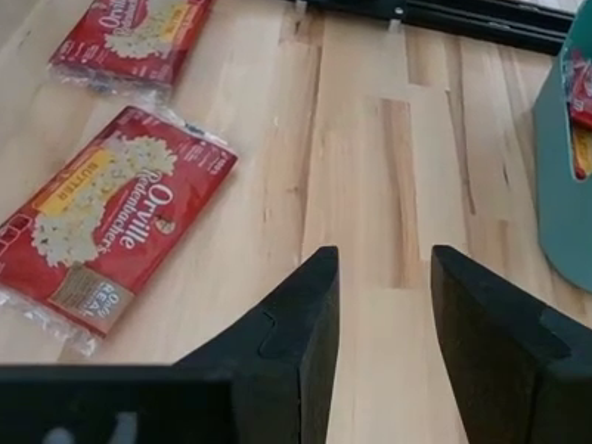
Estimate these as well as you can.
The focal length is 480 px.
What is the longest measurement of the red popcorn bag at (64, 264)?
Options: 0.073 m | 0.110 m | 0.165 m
0.165 m
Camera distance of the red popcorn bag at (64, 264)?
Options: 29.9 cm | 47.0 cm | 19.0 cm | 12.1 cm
29.9 cm
